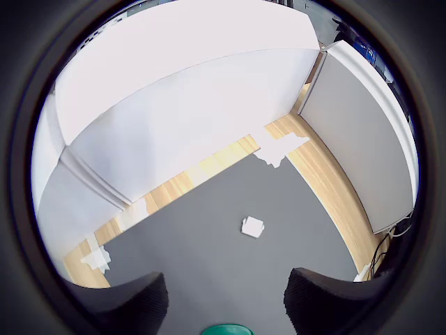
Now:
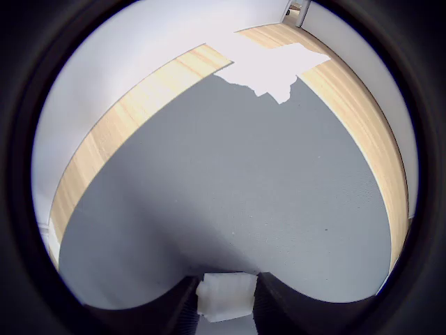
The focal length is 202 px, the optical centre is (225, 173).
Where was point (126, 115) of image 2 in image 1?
[218, 163]
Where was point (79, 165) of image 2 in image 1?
[189, 177]
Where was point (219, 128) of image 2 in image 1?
[253, 175]
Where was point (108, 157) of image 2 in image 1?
[210, 177]
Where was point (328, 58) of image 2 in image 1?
[308, 140]
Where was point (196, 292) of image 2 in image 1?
[242, 222]
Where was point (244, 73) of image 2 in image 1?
[264, 154]
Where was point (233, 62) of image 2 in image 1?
[260, 148]
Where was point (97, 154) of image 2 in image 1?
[203, 175]
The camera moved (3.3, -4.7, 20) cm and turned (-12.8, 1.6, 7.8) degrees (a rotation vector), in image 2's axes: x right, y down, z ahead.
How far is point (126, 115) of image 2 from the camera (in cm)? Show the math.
Match in image 1: (218, 163)
Lens distortion: too large to triangulate
Depth ≈ 9.8 cm
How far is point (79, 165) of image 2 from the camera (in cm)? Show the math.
Match in image 1: (189, 177)
Lens distortion: too large to triangulate
Depth ≈ 9.0 cm
